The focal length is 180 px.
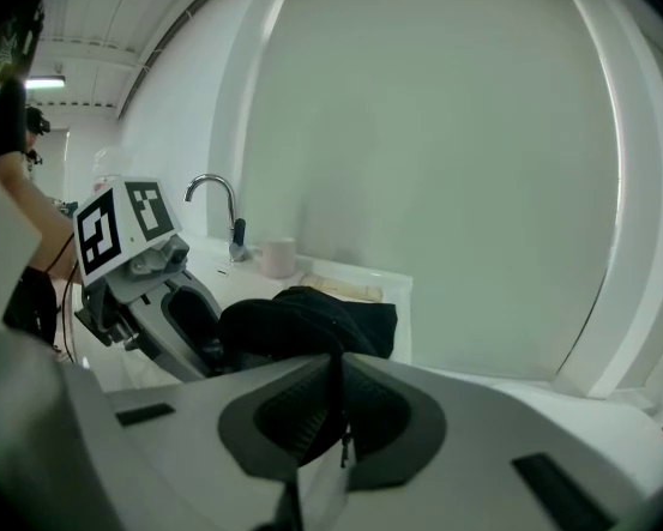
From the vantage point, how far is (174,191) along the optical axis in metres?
0.705

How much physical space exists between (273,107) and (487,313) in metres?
1.095

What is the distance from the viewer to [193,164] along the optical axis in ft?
1.974

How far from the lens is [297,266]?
485 millimetres

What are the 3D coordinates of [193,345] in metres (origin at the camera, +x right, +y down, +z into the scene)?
(-0.125, 0.073, 0.134)

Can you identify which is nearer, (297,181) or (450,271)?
(450,271)

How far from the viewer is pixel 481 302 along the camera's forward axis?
1.587 ft

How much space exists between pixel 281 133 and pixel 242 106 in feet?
0.918

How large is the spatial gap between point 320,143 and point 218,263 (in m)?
0.520

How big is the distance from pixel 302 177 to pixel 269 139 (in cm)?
23.7

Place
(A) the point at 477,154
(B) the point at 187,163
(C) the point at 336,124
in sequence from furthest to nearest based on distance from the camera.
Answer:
(B) the point at 187,163
(C) the point at 336,124
(A) the point at 477,154

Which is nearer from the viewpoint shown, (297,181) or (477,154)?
(477,154)

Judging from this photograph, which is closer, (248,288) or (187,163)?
(248,288)

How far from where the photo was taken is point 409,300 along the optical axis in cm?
37.8

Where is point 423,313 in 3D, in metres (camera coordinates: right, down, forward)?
(0.312, 0.163, 0.564)

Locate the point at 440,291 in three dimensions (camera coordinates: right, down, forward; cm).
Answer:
(35.1, 8.6, 52.8)

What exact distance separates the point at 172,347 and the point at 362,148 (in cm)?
63.0

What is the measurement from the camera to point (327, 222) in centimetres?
60.9

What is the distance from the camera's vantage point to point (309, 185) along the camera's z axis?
1.967ft

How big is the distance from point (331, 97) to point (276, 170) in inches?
13.12

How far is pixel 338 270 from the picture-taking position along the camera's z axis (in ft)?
1.550

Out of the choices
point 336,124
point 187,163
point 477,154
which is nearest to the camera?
point 477,154

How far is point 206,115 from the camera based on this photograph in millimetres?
521
